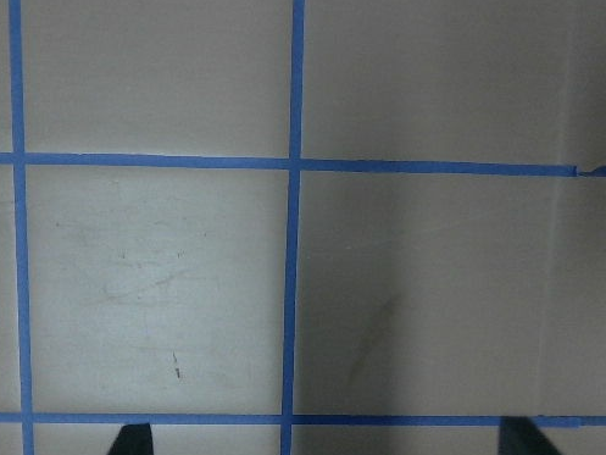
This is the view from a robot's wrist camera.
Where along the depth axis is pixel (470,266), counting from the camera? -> 52 cm.
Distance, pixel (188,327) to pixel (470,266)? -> 26 cm.
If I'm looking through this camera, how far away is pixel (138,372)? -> 51 cm.
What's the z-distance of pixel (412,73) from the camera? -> 50 cm.
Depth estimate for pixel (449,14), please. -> 49 cm.
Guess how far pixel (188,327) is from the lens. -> 51 cm.
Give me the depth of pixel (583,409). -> 55 cm.
